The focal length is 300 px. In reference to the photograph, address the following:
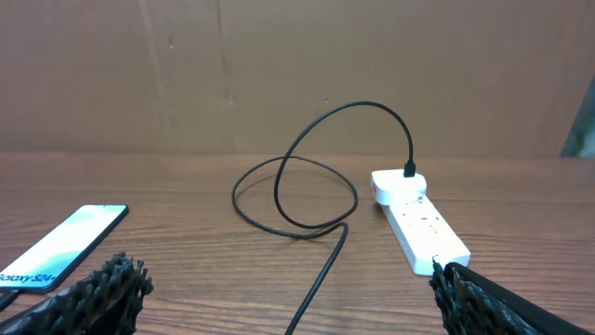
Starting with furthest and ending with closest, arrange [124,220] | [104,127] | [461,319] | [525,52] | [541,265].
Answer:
[104,127] > [525,52] > [124,220] > [541,265] > [461,319]

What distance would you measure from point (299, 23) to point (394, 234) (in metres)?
0.39

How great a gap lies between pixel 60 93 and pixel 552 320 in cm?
81.1

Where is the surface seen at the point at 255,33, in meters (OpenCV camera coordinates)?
(-0.071, -0.241, 0.545)

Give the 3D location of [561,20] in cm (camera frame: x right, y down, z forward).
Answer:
(44.0, -24.1, 49.4)

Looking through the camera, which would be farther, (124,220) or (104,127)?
(104,127)

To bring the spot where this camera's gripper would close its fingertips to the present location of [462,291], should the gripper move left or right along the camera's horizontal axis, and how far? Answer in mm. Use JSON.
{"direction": "right", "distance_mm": 47}

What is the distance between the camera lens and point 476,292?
0.08 m

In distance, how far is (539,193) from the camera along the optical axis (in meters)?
0.48

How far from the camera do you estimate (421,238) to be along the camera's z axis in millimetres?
348

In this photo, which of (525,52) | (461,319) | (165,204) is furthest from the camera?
(525,52)

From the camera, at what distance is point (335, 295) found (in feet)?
1.02

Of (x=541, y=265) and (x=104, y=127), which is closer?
(x=541, y=265)

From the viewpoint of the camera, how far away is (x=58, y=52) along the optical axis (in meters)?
0.59

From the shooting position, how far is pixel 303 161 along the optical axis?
0.61 metres

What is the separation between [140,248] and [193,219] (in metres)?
0.08

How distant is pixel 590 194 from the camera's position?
1.545 feet

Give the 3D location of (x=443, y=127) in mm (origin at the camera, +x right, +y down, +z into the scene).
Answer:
(293, -77, 590)

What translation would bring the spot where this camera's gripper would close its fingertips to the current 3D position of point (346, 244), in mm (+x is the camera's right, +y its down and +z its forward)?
(65, 63, 285)

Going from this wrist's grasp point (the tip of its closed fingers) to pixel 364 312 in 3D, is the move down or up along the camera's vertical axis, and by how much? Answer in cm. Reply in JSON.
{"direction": "down", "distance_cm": 10.7}

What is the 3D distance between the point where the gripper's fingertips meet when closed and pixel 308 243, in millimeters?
295

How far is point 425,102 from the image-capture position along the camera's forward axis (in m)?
0.57

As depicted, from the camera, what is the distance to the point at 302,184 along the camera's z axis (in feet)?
1.70

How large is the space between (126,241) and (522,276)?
1.552ft

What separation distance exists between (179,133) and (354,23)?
412 millimetres

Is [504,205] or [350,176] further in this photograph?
[350,176]

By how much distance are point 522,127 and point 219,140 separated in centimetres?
60.3
